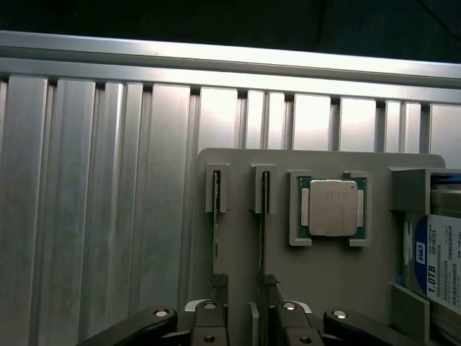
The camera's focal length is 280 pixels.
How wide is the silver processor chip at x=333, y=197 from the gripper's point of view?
3.7 centimeters

